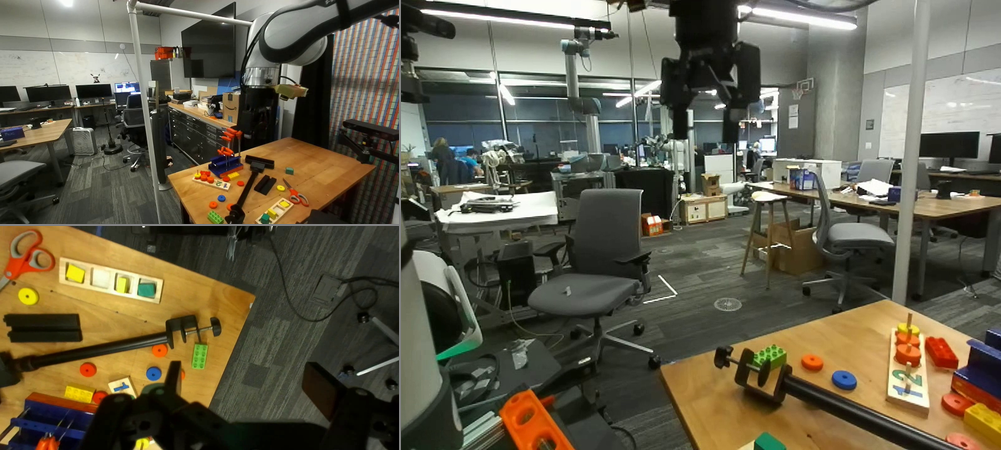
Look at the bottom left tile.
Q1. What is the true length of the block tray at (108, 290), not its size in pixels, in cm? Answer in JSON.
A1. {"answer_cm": 21.2}

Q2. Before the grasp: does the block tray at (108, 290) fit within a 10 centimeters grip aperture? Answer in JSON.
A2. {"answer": true}

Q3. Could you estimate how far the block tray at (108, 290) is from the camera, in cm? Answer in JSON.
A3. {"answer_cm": 49.7}

